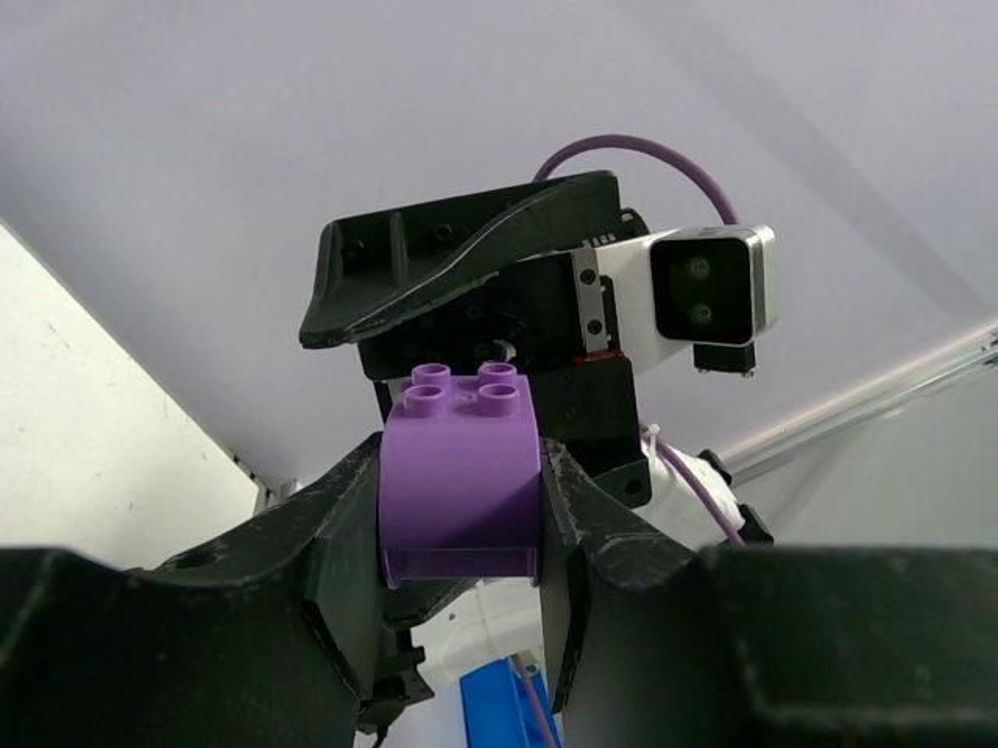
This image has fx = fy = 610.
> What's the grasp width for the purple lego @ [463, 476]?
3.2 cm
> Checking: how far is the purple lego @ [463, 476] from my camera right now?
12.0 cm
